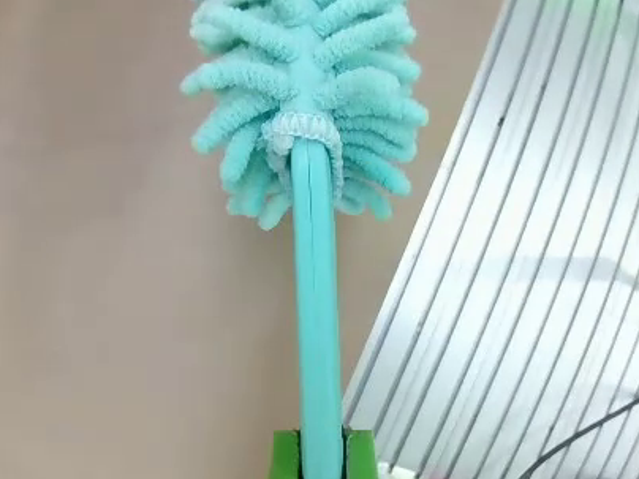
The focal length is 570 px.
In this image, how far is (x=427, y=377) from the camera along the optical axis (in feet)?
1.734

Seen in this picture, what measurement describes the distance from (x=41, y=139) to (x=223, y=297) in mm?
165

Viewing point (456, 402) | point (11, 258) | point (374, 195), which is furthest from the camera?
point (456, 402)

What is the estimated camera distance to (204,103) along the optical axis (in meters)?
0.366

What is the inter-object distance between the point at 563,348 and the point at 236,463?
359 mm

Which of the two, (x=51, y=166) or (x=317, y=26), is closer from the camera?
(x=317, y=26)

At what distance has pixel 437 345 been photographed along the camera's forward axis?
53.0cm

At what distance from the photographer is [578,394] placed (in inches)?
21.55

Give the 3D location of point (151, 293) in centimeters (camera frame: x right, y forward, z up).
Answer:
(-11.0, 36.2, -3.4)

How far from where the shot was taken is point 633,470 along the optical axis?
0.554 meters

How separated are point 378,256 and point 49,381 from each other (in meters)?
0.240

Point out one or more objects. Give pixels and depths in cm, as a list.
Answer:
- duster [307,54]: 13.8 cm

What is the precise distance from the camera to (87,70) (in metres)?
0.357

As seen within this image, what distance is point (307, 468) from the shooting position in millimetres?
120

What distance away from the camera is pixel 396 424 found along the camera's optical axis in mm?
524

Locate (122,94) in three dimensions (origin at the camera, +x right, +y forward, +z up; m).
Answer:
(-0.130, 0.360, 0.099)

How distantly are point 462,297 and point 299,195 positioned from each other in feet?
1.406

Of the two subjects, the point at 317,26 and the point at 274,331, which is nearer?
the point at 317,26
